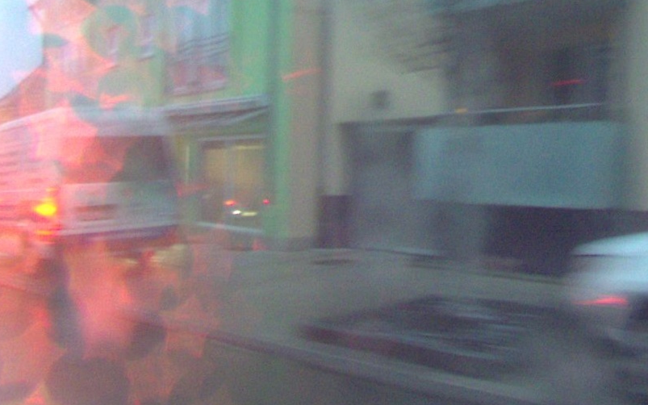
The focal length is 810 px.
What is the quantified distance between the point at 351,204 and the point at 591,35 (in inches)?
222

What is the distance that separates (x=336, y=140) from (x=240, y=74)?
9.27 feet

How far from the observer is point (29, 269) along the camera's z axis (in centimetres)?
1371

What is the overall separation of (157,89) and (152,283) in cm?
923

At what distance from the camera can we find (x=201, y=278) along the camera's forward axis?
12.6 metres

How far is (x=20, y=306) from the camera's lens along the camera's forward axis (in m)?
14.1

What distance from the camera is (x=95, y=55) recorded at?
24779mm

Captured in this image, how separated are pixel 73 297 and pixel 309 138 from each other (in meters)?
5.59

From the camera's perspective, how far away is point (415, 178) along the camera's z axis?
14.3 meters

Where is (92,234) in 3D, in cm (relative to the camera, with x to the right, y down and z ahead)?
(-342, 45, 1267)

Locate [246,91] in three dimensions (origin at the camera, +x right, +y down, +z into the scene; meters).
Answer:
(-1.57, -2.24, 16.89)

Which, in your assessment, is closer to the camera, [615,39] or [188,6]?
[615,39]

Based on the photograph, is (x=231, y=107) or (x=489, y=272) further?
(x=231, y=107)

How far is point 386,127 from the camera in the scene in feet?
48.9

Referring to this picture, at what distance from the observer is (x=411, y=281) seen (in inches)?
441

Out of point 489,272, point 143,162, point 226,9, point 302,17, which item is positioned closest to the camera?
point 489,272

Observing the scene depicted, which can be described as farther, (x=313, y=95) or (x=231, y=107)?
(x=231, y=107)

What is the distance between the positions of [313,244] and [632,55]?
755cm

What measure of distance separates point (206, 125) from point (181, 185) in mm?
5109

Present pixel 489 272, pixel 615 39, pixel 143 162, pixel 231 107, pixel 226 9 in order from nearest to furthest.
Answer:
pixel 489 272
pixel 615 39
pixel 143 162
pixel 231 107
pixel 226 9

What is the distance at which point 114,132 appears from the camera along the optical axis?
12.9 metres

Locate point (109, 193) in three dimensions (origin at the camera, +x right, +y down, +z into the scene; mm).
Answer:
(-3214, -153, 12788)

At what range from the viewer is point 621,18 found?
1024 cm
